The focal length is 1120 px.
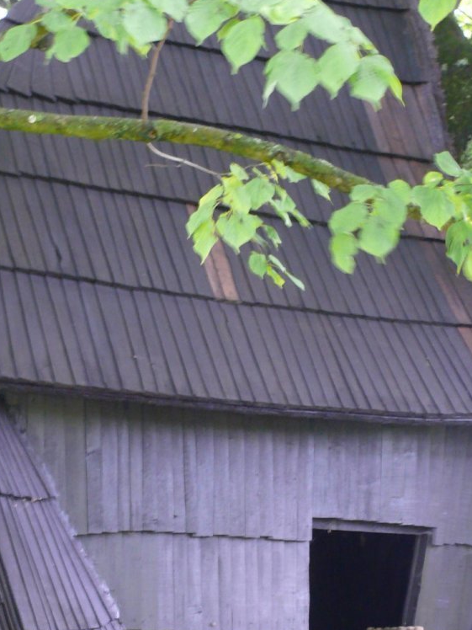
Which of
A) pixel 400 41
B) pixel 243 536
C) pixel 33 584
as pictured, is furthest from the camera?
pixel 400 41

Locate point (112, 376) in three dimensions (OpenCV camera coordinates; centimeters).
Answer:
(-50, 24, 449)

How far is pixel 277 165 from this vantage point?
158 inches

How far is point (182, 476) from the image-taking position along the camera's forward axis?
4.86 meters

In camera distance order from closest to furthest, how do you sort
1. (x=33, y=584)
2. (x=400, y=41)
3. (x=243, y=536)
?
(x=33, y=584)
(x=243, y=536)
(x=400, y=41)

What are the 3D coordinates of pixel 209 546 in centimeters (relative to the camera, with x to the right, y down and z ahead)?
(-12, 102, 490)

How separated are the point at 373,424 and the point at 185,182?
57.4 inches

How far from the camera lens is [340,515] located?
5233 millimetres

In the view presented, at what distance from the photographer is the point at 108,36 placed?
3601 mm

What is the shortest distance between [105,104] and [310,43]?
133cm

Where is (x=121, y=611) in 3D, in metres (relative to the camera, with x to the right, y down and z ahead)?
(-0.48, 1.24, 4.61)

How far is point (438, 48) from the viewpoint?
21.5ft

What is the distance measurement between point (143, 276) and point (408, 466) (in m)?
1.61

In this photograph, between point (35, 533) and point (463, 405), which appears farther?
point (463, 405)

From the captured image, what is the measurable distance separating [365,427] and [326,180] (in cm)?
162

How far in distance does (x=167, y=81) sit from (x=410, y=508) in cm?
240

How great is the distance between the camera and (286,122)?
5799 mm

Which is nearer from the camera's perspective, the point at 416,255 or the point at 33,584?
the point at 33,584

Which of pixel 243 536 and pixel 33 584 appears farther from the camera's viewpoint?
pixel 243 536

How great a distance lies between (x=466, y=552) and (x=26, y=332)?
2518mm

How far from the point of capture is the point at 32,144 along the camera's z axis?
16.7 feet

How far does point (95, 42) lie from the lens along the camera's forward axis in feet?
18.5

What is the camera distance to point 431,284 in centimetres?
568
